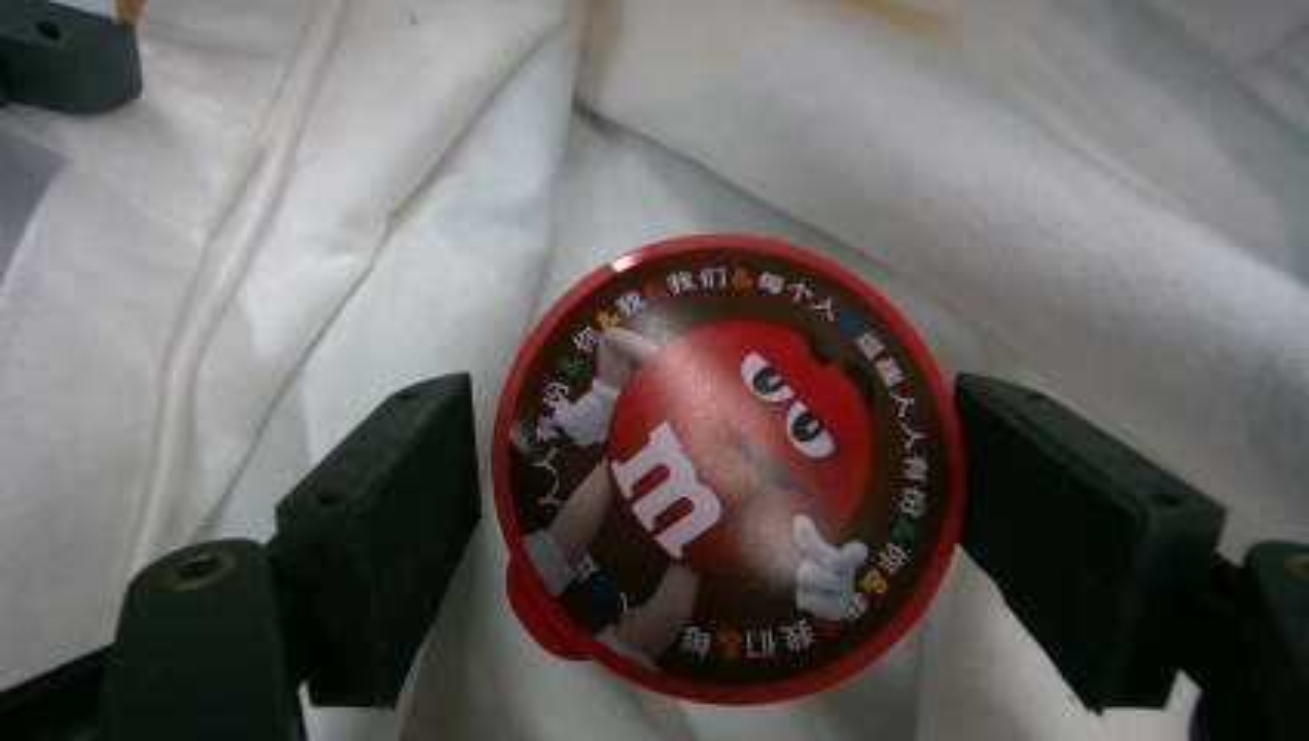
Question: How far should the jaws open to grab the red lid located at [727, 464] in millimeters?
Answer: 62 mm wide.

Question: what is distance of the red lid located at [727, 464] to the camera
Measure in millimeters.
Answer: About 87 mm.

